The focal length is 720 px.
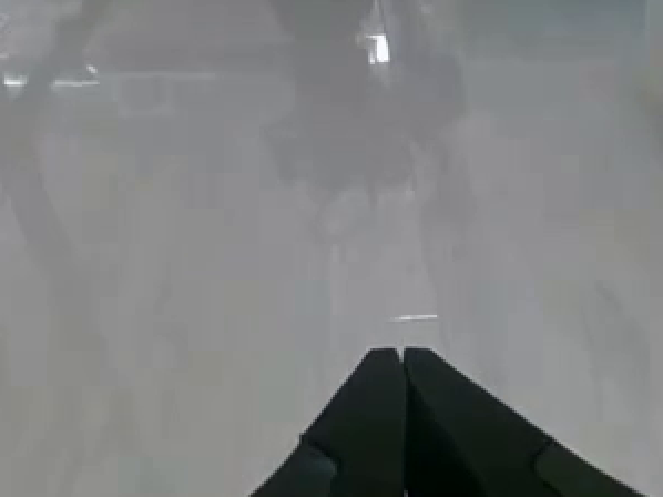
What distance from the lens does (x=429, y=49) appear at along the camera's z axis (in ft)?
1.300

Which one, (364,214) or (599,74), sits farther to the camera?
(599,74)

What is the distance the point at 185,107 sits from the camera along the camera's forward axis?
14.37 inches

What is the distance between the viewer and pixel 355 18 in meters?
0.432

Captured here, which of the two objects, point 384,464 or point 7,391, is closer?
point 384,464

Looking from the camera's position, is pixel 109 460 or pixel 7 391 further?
pixel 7 391

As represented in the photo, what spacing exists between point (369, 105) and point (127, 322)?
0.547ft

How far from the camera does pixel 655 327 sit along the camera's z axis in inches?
9.29

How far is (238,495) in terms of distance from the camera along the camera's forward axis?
200 millimetres

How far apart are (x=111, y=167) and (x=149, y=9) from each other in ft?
0.577

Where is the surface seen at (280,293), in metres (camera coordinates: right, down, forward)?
(-0.018, 0.016, 0.260)

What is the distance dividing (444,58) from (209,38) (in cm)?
13.9

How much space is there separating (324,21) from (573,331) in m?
0.268

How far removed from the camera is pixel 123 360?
24.0cm

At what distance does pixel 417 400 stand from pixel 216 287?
18.3 centimetres

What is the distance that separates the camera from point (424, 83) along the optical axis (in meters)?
0.369

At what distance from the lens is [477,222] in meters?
0.282

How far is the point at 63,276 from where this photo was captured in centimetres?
27.5

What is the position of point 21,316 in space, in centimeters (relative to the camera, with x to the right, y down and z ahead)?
(-11.1, 2.4, 25.9)

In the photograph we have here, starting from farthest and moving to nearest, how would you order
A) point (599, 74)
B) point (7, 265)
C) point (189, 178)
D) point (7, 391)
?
point (599, 74)
point (189, 178)
point (7, 265)
point (7, 391)

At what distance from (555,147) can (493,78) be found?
2.58 inches

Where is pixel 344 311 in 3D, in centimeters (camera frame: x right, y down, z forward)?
(0.5, 2.2, 25.1)

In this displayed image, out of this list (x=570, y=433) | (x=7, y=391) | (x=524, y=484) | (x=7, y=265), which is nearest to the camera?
(x=524, y=484)
